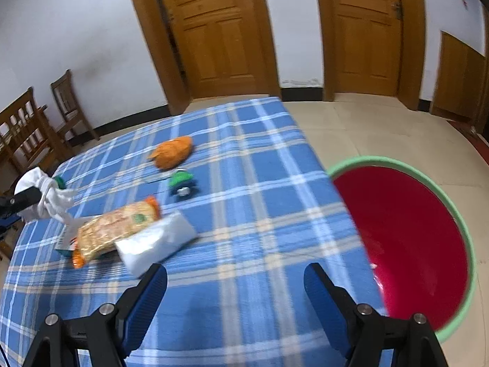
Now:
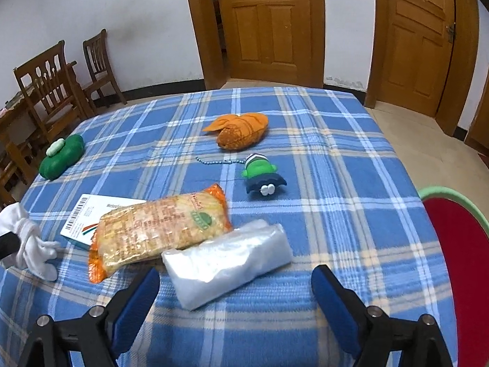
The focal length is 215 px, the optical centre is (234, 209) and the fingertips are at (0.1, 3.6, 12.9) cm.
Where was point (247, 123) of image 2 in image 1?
[174, 147]
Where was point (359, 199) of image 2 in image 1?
[259, 184]
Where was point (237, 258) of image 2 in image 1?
[155, 236]
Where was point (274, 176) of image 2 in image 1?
[188, 181]
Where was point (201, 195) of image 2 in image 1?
[139, 203]
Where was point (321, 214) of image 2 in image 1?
[225, 201]
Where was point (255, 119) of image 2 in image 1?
[180, 142]
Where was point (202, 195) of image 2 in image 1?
[140, 203]
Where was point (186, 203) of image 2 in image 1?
[130, 210]
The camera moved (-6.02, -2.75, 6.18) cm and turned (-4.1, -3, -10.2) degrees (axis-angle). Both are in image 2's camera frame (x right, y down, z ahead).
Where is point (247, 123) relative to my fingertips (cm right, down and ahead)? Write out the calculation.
Match in image 1: (174, 147)
Lens distortion: too large to triangulate
Depth by eye ≈ 20.1 cm
Right of the camera ≈ 1.3 cm
Down from the camera ≈ -8.5 cm
From the fingertips = (right, down, depth) − fingertips = (1.3, -8.5, 20.1) − (0.1, 3.6, 12.9) = (1.2, -12.1, 7.2) cm
Between the fingers? no
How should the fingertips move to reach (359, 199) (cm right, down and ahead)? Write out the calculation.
Match in image 1: (259, 184)
Lens distortion: too large to triangulate
Depth by eye ≈ 15.5 cm
Right of the camera ≈ 10.3 cm
Down from the camera ≈ -0.8 cm
From the fingertips = (right, down, depth) − fingertips = (10.3, -0.8, 15.5) − (0.1, 3.6, 12.9) = (10.2, -4.4, 2.6) cm
Between the fingers? no
